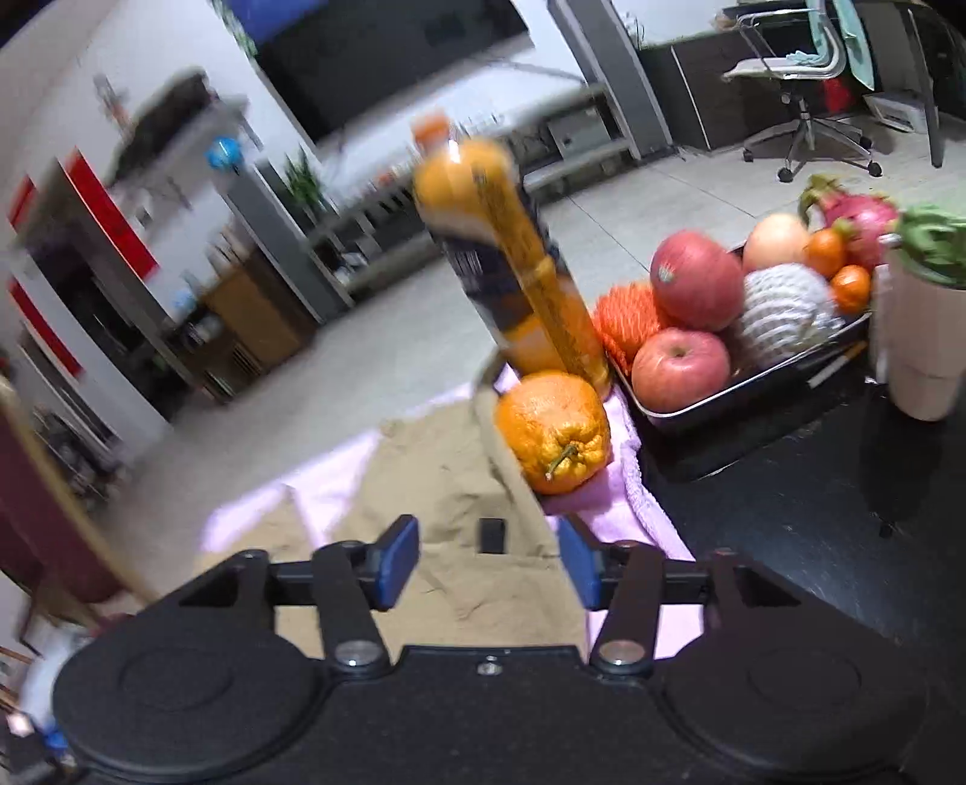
Query: Can I get the width of the orange at x=551, y=418?
A) 43 mm B) 73 mm C) 26 mm
Result: B)
Query: Compute the depth of the lilac blanket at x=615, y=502 in camera coordinates.
A) 322 mm B) 511 mm
Result: A)
